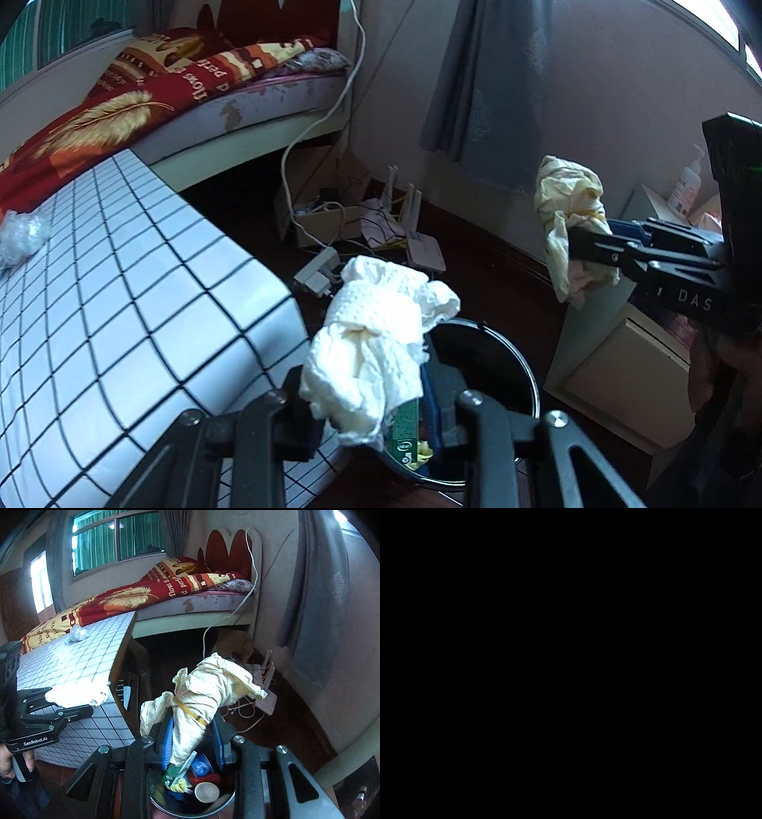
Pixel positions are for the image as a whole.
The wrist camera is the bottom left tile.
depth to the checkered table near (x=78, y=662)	29.9 cm
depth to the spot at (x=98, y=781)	4.1 cm
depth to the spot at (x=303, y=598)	34.8 cm
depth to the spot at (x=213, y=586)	70.0 cm
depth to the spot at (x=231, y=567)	87.0 cm
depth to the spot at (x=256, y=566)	64.4 cm
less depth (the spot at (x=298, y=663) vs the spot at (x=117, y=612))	the spot at (x=298, y=663)
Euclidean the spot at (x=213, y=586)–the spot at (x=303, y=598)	49.5 cm
